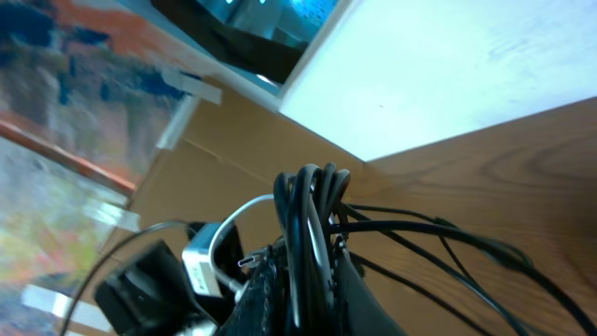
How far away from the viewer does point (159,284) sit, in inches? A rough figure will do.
about 10 inches
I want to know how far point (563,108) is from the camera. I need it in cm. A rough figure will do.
about 46 centimeters
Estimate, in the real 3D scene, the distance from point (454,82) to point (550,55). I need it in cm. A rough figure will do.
about 14 centimeters
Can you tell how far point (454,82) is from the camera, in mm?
about 530 millimeters
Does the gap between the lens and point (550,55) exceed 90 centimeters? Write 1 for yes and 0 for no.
0
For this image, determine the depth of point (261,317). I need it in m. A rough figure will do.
about 0.06 meters
